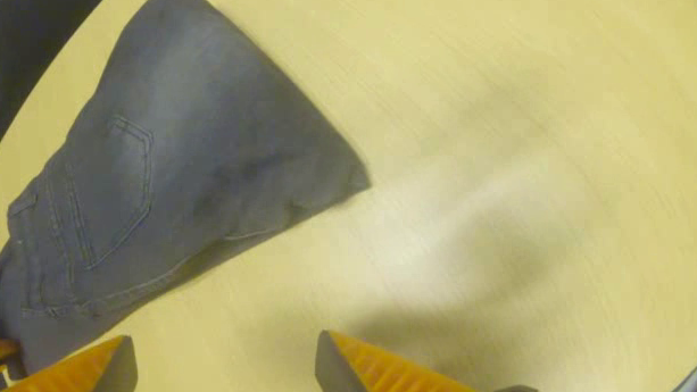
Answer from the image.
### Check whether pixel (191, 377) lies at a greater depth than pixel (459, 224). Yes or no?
yes

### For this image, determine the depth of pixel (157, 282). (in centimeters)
23.4 centimetres or so.

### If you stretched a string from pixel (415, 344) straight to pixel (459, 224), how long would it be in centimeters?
I get 8.0 centimetres.

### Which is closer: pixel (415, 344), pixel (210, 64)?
Pixel (415, 344) is the nearer one.

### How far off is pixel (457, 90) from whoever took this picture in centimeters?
The camera is 21.4 centimetres from pixel (457, 90).

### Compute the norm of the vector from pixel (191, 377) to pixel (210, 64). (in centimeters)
Somewhere around 27.4 centimetres.

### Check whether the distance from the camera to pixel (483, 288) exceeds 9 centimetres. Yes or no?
yes

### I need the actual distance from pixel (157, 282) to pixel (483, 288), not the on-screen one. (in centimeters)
Around 22.1 centimetres.

